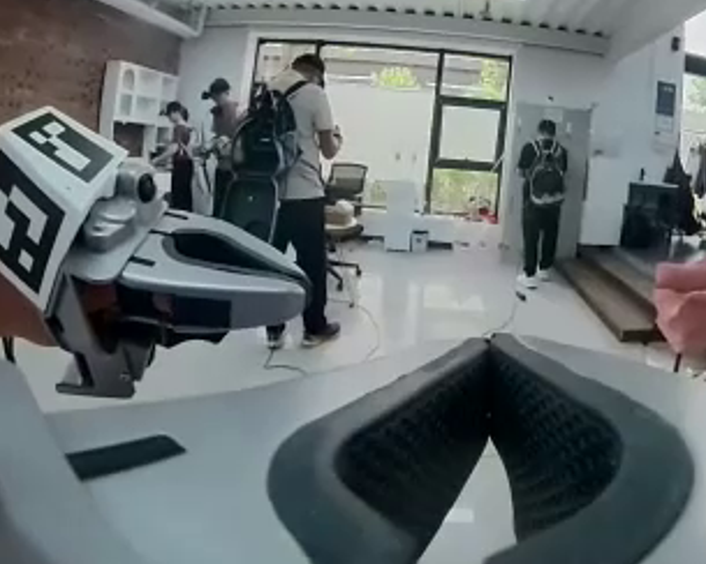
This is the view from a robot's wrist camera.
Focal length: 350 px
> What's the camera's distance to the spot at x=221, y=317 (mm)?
About 218 millimeters
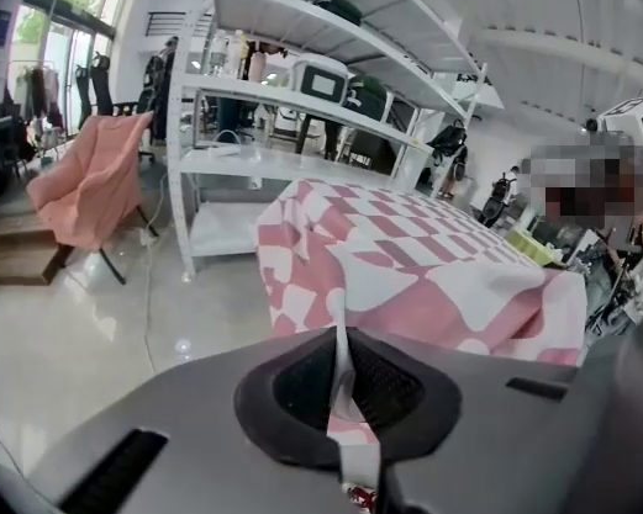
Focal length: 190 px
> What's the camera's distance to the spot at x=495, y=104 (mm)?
About 1998 millimeters
